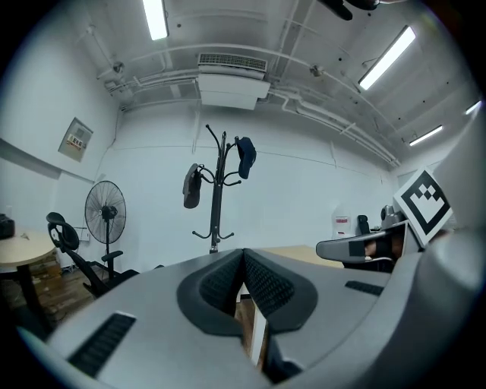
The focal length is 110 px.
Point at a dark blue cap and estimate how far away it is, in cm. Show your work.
Location: (244, 156)
Endpoints: (244, 136), (248, 175)
Span in the image = √((248 − 244)² + (175 − 136)²) = 39 px
Actual span ≈ 26.4 cm
Distance from the camera = focal length × actual span ÷ span in the image = 110 × 26.4 ÷ 39 = 74.5 cm
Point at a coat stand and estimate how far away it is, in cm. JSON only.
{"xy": [218, 191], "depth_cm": 70.2}
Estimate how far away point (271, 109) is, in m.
2.02
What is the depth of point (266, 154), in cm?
179.4
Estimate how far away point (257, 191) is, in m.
1.64
